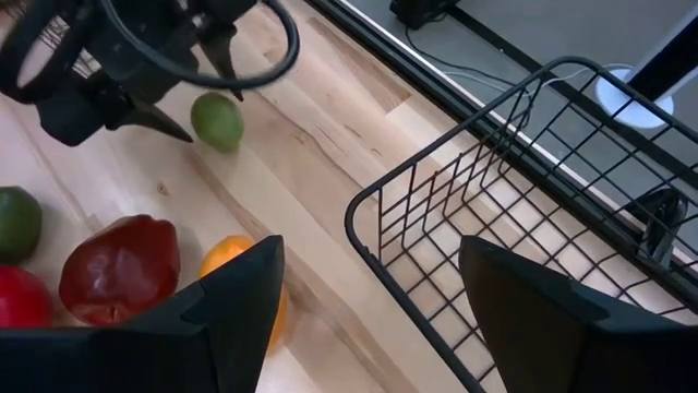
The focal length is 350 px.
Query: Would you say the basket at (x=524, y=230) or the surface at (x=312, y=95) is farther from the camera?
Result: the surface at (x=312, y=95)
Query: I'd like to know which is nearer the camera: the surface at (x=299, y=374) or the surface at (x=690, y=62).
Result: the surface at (x=299, y=374)
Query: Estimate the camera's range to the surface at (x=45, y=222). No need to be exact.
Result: approx. 330 millimetres
